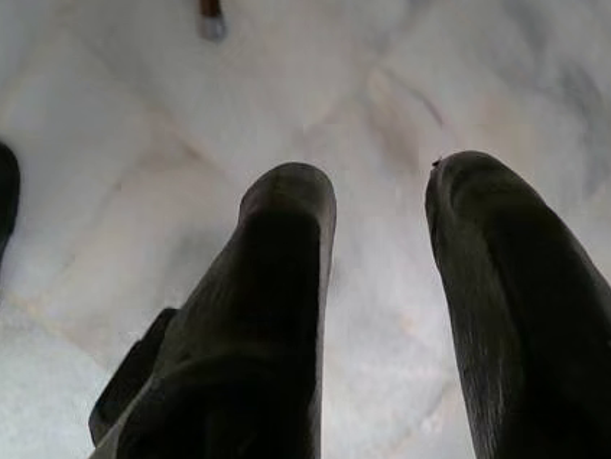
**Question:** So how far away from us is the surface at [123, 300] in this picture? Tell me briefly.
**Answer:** From the viewpoint of this photo, the surface at [123, 300] is 65.1 centimetres away.

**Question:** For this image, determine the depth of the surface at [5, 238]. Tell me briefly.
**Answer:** Relative to the camera, the surface at [5, 238] sits at a depth of 63.2 centimetres.

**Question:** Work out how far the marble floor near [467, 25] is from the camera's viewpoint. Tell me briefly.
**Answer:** The z-distance from the camera to the marble floor near [467, 25] is 64.8 centimetres.

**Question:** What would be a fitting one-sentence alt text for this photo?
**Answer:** Two dark gripper fingers, held apart, above a pale marbled surface.

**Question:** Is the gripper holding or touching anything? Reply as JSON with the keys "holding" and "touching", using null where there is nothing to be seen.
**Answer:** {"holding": null, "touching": null}

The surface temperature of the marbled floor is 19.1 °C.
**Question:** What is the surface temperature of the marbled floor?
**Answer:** 19.1 °C

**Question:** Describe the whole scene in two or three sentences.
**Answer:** Two dark gripper fingers reach in from the bottom of the view over a pale, marble-patterned surface with grey and brownish veins. A small part of a brown object with a greyish tip shows at the top edge, and part of a dark object shows at the left edge.

